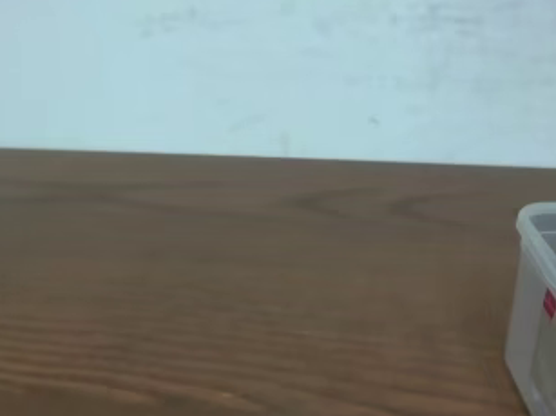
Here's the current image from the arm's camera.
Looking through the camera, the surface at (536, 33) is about 52.8 centimetres away.
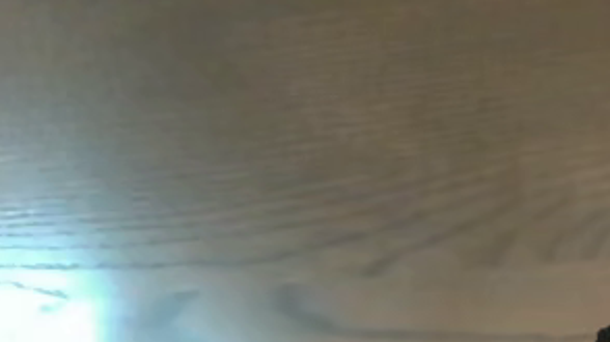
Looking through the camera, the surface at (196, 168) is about 37.8 centimetres away.
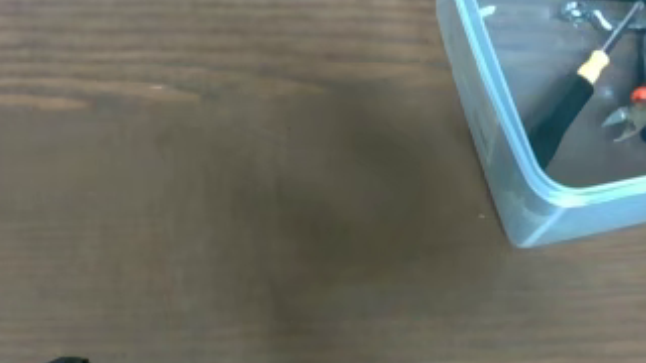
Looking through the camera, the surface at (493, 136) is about 29.6 centimetres away.
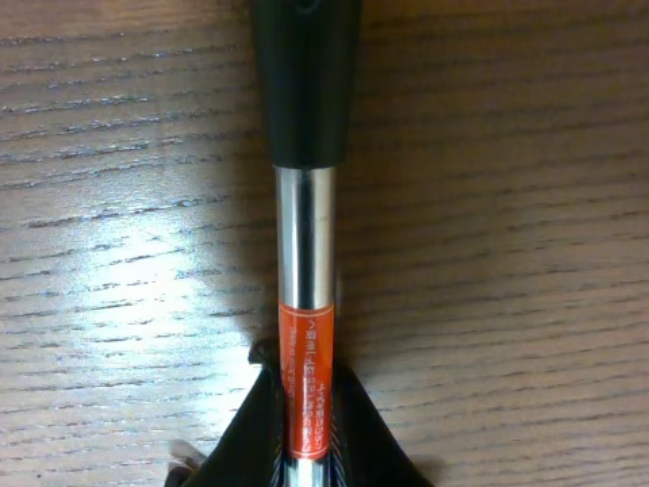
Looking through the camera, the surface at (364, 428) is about 6.9 centimetres away.
